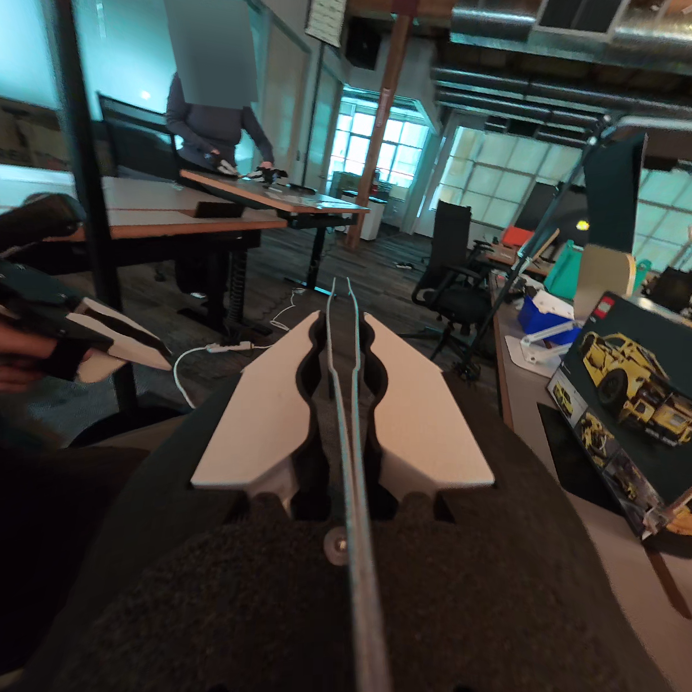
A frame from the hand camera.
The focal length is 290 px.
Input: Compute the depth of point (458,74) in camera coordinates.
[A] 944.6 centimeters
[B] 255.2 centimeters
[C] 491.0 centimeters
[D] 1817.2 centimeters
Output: C
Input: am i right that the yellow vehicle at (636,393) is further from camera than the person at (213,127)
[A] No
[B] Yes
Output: A
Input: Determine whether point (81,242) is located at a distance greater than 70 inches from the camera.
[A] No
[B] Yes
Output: A
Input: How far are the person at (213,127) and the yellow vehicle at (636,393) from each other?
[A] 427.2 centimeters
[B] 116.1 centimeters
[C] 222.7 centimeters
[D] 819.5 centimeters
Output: C
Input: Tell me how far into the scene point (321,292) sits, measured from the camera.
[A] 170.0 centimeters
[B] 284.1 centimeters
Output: B
